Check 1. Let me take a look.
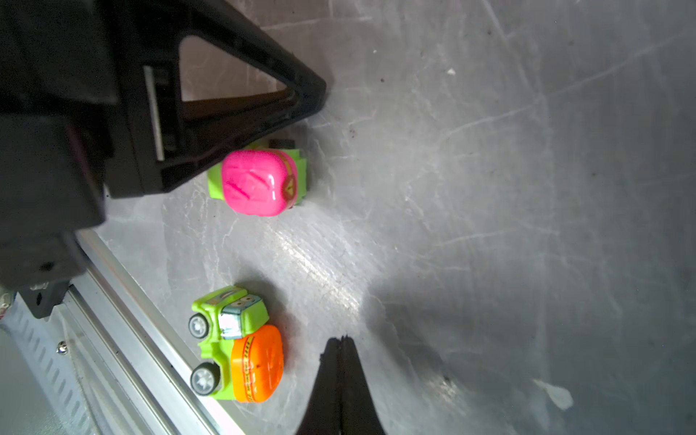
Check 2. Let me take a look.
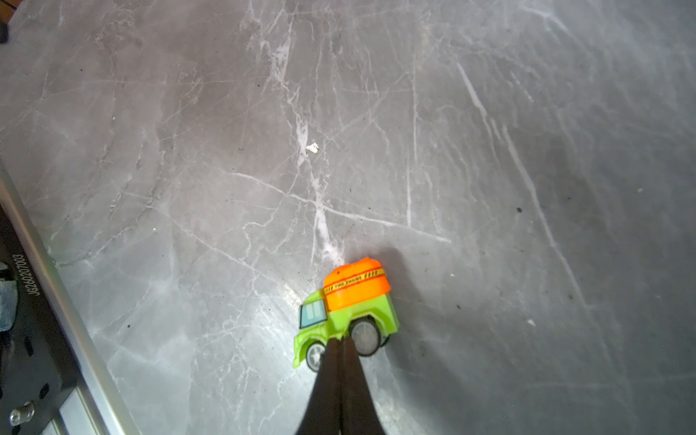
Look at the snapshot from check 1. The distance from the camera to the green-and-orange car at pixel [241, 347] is 4in.
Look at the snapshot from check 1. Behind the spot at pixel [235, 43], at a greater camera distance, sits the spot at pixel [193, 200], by 3in.
